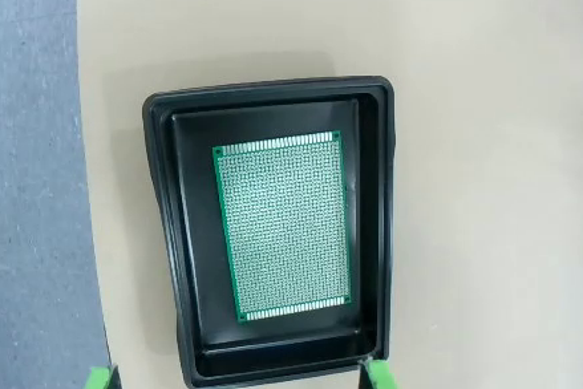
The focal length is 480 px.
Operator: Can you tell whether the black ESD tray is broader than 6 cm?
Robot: yes
